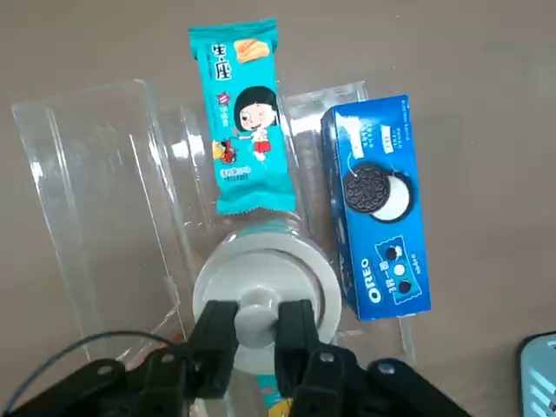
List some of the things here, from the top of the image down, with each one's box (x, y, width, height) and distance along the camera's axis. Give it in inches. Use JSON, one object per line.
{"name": "teal snack packet", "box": [189, 19, 106, 196], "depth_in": 8.3}
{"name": "clear plastic tray", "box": [13, 81, 180, 285], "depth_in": 13.1}
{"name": "clear plastic tray", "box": [160, 82, 255, 333], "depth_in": 13.3}
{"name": "blue Oreo box", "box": [321, 96, 110, 225], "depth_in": 10.3}

